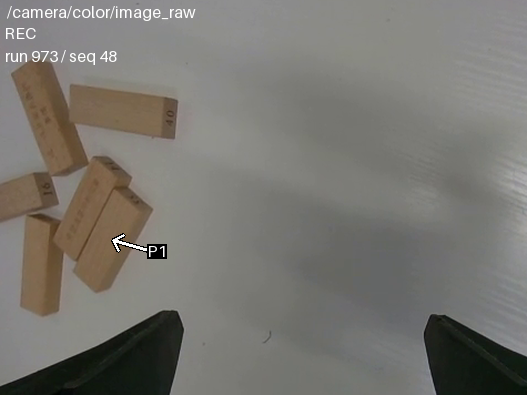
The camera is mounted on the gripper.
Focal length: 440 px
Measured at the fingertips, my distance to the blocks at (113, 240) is 199 mm.
